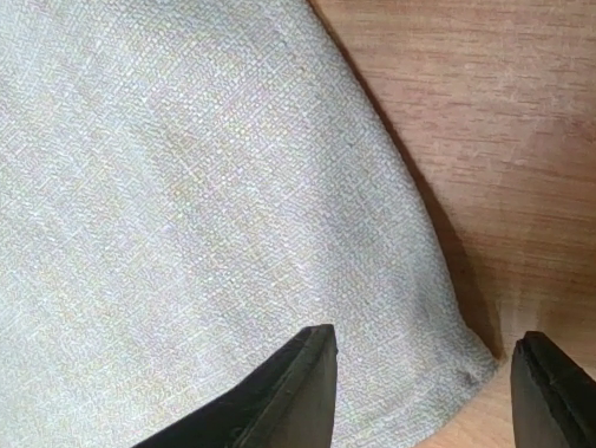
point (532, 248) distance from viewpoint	14.2 centimeters
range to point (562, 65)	12.9 centimeters
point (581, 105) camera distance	12.9 centimeters
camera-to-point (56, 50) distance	19.7 centimeters
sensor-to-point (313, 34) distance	15.5 centimeters
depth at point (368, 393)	17.8 centimeters
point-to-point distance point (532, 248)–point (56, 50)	12.5 centimeters
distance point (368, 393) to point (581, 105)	8.4 centimeters
